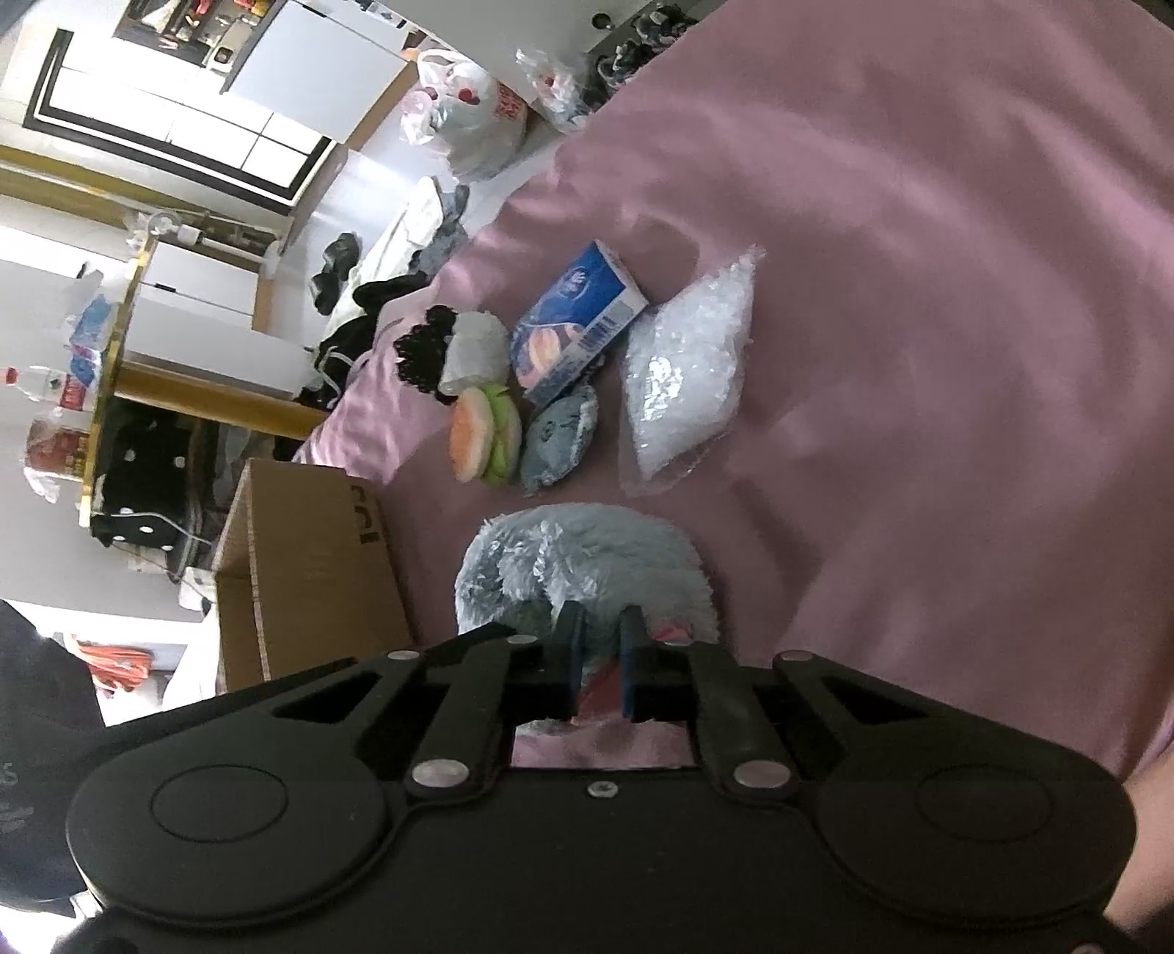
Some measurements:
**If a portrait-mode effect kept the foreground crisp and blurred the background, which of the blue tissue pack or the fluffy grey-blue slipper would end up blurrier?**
the blue tissue pack

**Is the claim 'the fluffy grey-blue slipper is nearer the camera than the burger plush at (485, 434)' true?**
yes

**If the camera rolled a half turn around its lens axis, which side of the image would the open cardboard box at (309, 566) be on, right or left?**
right

